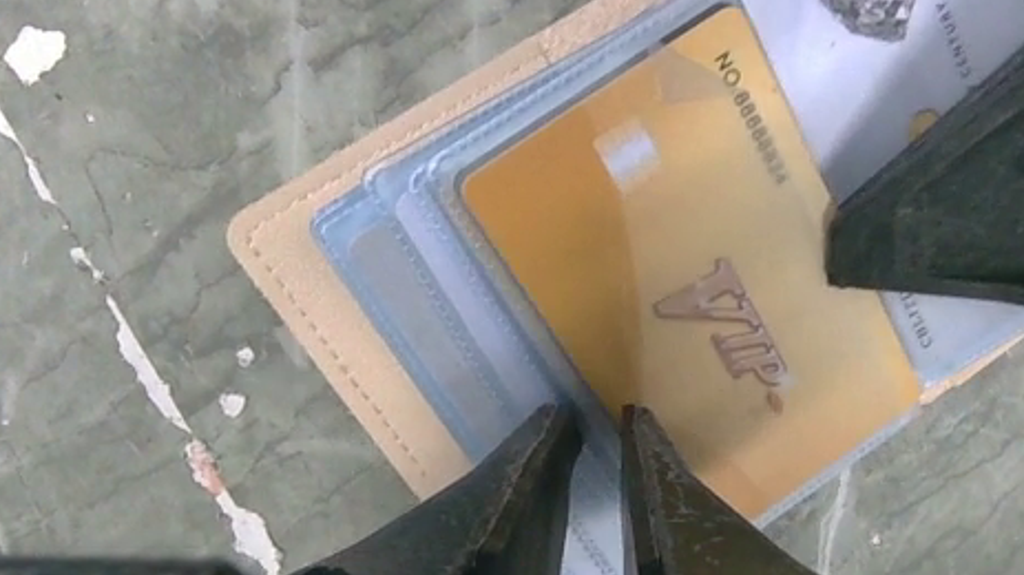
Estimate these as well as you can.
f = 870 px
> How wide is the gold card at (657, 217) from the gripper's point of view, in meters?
That'd be about 0.055 meters.
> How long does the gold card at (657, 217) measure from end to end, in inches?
3.3 inches, roughly.
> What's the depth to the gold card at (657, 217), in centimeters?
Its depth is about 15.1 centimeters.
